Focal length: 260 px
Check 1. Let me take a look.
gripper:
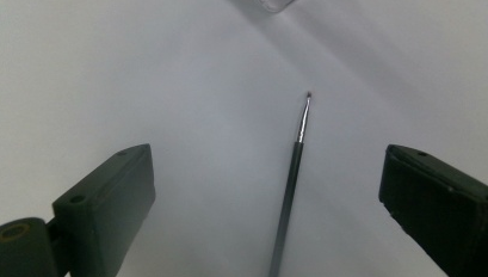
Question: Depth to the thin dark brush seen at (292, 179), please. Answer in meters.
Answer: about 0.164 m

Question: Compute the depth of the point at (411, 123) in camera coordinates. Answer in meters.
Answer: about 0.167 m

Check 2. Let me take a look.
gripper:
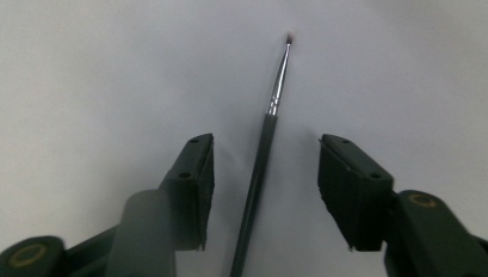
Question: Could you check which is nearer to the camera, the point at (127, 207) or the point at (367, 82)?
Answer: the point at (127, 207)

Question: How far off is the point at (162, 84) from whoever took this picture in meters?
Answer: about 0.117 m

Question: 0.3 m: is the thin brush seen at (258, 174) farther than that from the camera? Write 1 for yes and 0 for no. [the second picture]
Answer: 0

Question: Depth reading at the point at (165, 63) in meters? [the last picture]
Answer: about 0.115 m

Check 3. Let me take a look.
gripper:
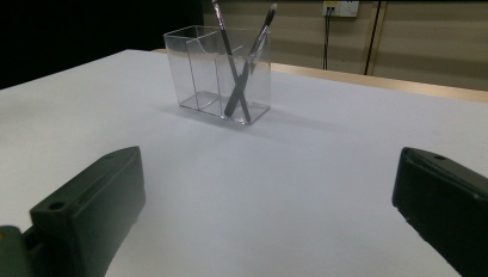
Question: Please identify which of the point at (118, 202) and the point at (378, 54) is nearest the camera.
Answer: the point at (118, 202)

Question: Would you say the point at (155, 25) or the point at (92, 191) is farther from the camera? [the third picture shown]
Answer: the point at (155, 25)

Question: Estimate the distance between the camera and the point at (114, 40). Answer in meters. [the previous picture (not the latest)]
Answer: about 0.115 m

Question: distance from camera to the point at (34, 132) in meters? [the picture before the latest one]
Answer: about 0.124 m

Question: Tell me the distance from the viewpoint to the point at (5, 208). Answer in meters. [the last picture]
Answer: about 0.234 m

